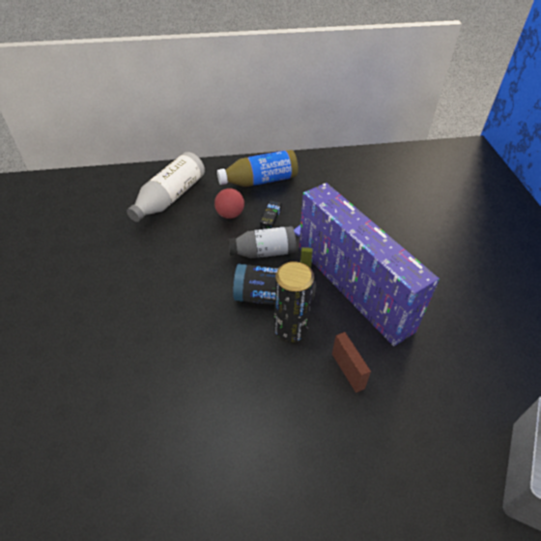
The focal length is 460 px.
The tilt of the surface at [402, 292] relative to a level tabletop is 90°.
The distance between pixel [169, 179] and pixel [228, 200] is 131 millimeters.
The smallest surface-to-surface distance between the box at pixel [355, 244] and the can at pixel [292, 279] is 89 millimeters.
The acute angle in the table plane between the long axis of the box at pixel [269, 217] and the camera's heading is 16°.
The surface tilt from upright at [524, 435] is 0°.
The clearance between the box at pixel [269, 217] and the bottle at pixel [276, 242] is 29 millimeters.
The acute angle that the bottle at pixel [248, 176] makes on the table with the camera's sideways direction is 18°.
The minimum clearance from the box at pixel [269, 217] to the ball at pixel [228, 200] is 42 millimeters.
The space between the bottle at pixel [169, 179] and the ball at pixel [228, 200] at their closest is 77 millimeters.
